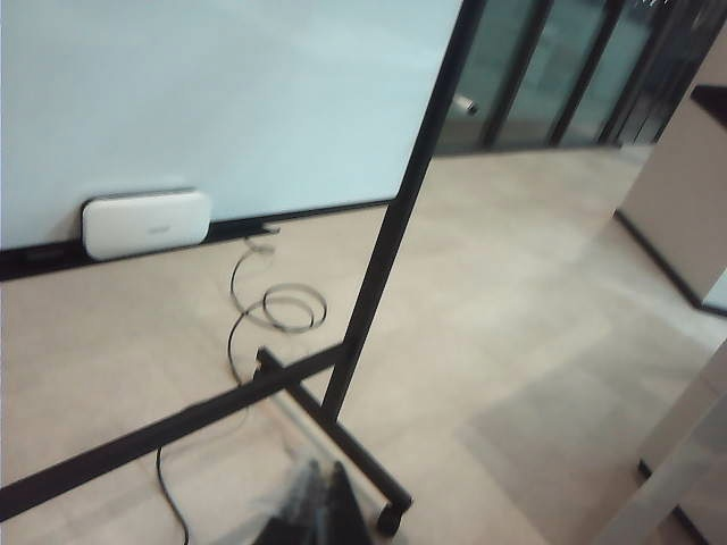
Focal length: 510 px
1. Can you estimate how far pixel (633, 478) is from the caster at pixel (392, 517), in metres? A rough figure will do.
0.75 m.
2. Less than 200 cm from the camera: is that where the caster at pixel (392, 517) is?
Yes.
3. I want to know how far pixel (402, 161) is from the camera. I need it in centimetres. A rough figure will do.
83 cm.
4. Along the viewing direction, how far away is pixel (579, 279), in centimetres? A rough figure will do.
242 cm.
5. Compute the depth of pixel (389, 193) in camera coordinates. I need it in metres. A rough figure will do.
0.85 m.
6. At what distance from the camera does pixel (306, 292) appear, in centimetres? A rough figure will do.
174 cm.
